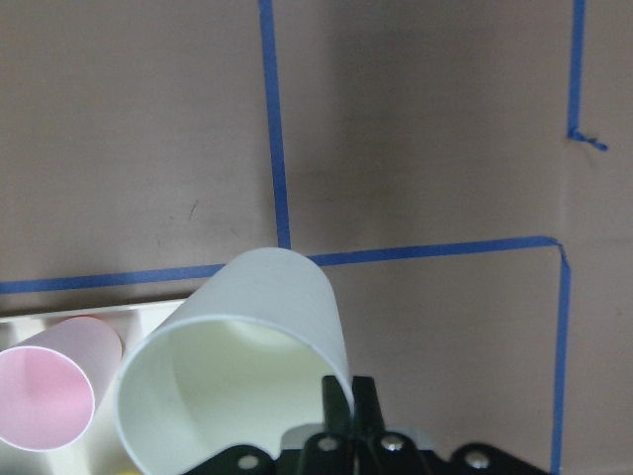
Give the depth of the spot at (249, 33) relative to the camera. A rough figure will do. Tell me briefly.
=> The camera is separated from the spot at (249, 33) by 34 cm.
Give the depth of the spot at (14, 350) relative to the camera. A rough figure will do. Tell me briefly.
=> The camera is separated from the spot at (14, 350) by 29 cm.
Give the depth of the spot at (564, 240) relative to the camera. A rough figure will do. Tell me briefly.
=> The camera is separated from the spot at (564, 240) by 39 cm.
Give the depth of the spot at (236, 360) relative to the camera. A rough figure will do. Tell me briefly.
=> The camera is separated from the spot at (236, 360) by 21 cm.
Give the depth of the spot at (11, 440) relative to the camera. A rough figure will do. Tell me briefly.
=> The camera is separated from the spot at (11, 440) by 30 cm.
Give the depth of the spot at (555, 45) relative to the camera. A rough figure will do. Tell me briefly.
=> The camera is separated from the spot at (555, 45) by 36 cm.
